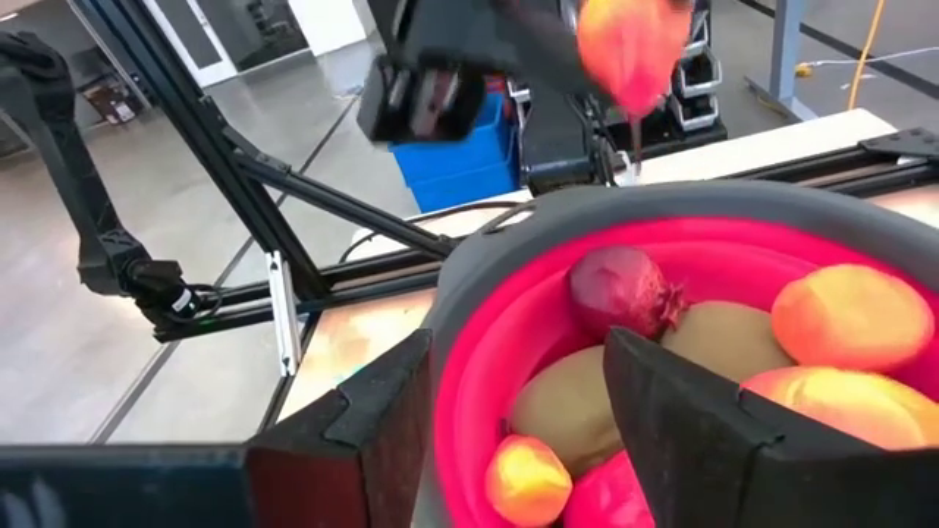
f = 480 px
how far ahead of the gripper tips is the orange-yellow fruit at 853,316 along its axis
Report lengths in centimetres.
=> Roughly 3.9 cm ahead of the tips.
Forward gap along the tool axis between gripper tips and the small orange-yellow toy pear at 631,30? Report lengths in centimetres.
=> 3.8 cm in the pointing direction.
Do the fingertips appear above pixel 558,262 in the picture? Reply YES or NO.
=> NO.
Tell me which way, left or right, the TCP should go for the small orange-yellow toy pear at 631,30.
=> Right, as far as I can tell.
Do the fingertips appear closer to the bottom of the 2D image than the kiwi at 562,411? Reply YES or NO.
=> NO.
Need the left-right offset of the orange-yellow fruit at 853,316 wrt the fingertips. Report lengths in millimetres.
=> It's 111 mm to the right.
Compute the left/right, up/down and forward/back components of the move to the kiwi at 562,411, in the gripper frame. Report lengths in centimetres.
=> Go 2.5 cm to the right, 6.3 cm down and 5.8 cm forward.
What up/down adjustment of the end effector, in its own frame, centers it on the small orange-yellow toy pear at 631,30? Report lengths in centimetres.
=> Move 7.0 cm up.
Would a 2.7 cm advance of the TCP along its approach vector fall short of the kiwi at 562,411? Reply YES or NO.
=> YES
